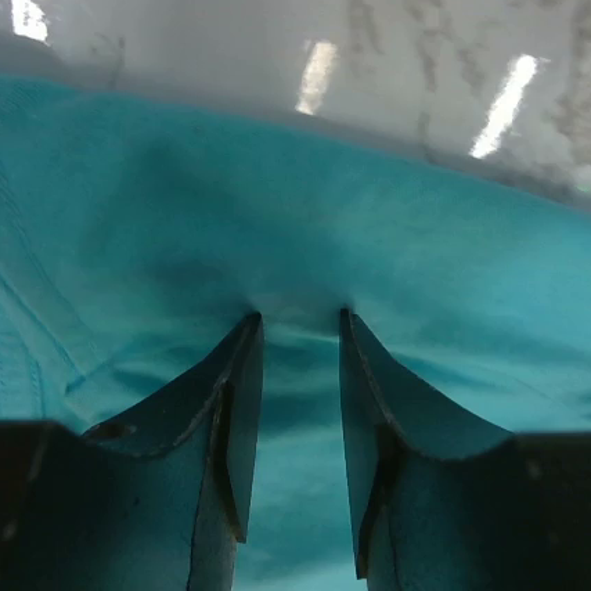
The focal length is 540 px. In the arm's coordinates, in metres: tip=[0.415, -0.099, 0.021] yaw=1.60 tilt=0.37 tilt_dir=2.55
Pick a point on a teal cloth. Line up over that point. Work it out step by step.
Teal cloth: pixel (82, 237)
Spot straight below the gripper: (294, 317)
Error right in the picture ~ -0.050 m
Error up in the picture ~ 0.035 m
Picture right, in the arm's axes = (cos(yaw), sin(yaw)) = (cos(1.60), sin(1.60)) = (-0.029, 1.000)
Picture up, in the arm's axes = (-sin(yaw), cos(yaw)) = (-1.000, -0.029)
Move = error right * picture right + error up * picture up = -0.050 * (-0.029, 1.000) + 0.035 * (-1.000, -0.029) = (-0.034, -0.051) m
Goal = tip + move = (0.415, -0.099) + (-0.034, -0.051) = (0.381, -0.150) m
Length of the move = sqrt((-0.034)**2 + (-0.051)**2) = 0.061 m
Lined up already (within 0.02 m)? 0.061 >= 0.02, so no
